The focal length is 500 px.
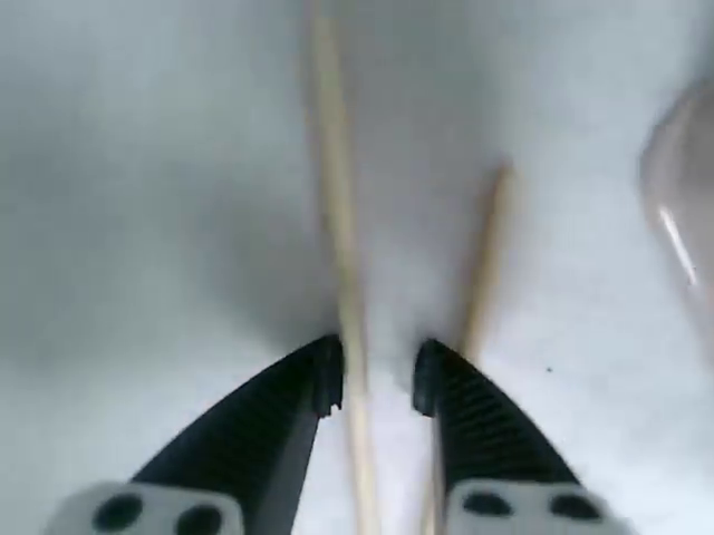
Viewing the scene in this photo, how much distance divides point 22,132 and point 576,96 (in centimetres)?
11.5

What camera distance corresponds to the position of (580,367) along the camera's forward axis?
0.12 metres

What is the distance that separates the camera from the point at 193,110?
0.341ft

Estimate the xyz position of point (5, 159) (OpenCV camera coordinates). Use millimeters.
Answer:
(-76, -23, 105)

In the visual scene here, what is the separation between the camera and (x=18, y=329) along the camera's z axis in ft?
0.38

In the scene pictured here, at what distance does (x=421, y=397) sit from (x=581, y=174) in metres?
0.06

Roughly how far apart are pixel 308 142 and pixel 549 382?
0.271ft

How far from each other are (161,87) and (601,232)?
10.0 cm

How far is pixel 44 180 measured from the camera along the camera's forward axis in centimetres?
10.7

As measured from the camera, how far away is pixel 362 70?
0.338ft

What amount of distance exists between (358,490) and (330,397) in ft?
0.11

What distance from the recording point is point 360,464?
13.3 cm

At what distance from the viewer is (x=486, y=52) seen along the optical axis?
0.337ft

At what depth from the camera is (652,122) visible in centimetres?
10.7

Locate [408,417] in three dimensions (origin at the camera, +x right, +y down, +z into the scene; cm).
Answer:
(1.0, 3.8, 12.8)

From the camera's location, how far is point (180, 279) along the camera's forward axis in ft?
0.38

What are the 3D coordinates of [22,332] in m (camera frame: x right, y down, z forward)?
(-0.080, 0.015, 0.117)

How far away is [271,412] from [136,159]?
0.06 meters
